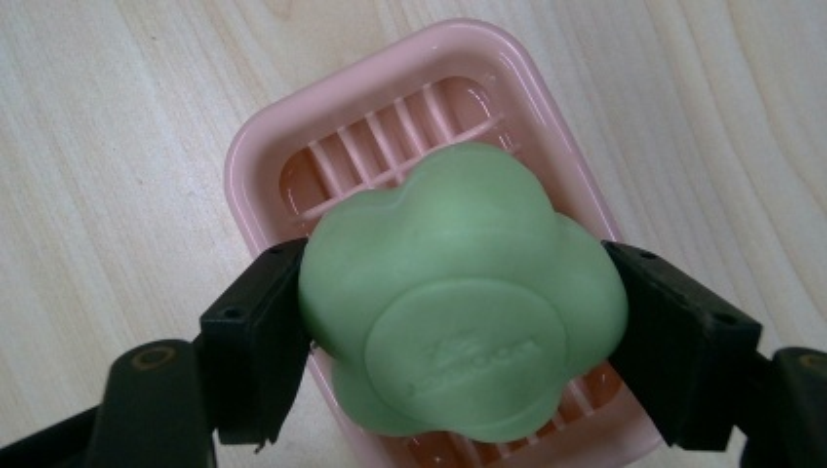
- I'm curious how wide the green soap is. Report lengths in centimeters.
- It's about 5.2 cm across.
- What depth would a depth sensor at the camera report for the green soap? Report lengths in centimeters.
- Somewhere near 6.4 cm.
